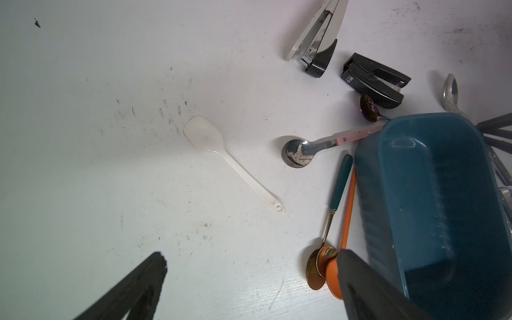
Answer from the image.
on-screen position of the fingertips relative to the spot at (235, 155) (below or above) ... Below
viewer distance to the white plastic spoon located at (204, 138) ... 0.260 metres
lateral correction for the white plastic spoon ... Left
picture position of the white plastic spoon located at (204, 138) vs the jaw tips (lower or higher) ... Higher
